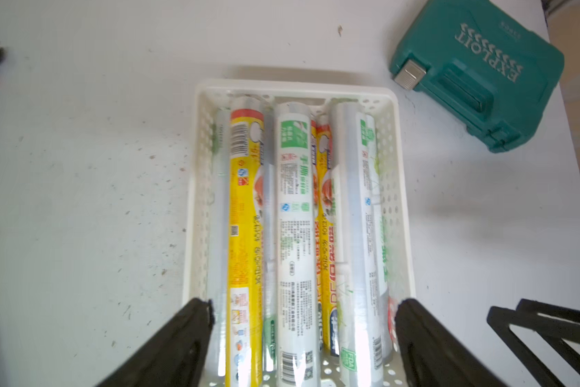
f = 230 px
How far forward is the white perforated basket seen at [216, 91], measured from the fingertips along where the gripper points? Round it. about 9 in
How far are the pincers' tips from the teal tool case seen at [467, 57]? Round it. about 17 in
How much do I need to move up or down, in my own frame, to center the gripper on the white perforated basket? Round it. up by 2 in
Right or left: which way to slide the gripper toward the white perforated basket? left
